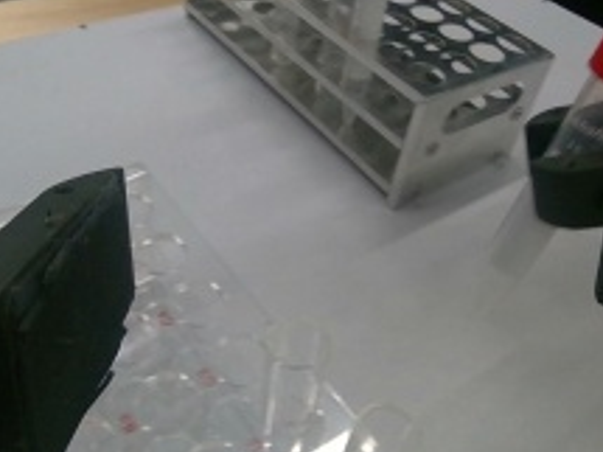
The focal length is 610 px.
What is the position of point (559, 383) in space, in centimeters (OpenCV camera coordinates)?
(11.2, 6.8, 26.7)

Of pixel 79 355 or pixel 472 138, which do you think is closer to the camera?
pixel 79 355

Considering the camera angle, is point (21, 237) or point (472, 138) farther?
point (472, 138)

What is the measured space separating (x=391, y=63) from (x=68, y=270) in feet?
0.839

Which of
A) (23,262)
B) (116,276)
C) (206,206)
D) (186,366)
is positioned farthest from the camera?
(206,206)

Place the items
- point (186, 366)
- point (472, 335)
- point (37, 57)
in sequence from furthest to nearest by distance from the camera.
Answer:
point (37, 57)
point (472, 335)
point (186, 366)

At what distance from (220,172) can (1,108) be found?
14.0cm

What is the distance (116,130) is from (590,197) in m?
0.267

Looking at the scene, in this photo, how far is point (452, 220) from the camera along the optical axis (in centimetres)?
33.3

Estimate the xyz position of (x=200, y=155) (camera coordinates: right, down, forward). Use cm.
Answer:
(-5.7, -4.0, 34.7)

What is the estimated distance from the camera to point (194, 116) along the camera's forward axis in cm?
37.3

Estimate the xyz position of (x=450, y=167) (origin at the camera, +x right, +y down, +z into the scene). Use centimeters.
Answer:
(8.4, -3.4, 34.2)

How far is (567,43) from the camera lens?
1.645ft

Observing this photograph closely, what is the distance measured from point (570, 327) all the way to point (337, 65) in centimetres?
18.6

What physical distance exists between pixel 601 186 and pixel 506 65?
164 mm

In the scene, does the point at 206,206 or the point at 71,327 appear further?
the point at 206,206

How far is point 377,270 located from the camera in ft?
0.989

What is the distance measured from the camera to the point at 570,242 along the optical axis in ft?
1.085

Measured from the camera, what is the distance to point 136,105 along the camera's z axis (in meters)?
0.373

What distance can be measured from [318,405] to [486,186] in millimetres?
222

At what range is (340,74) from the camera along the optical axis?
1.130 feet

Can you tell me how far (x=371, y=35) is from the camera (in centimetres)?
31.7

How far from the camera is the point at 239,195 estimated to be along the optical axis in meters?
0.328
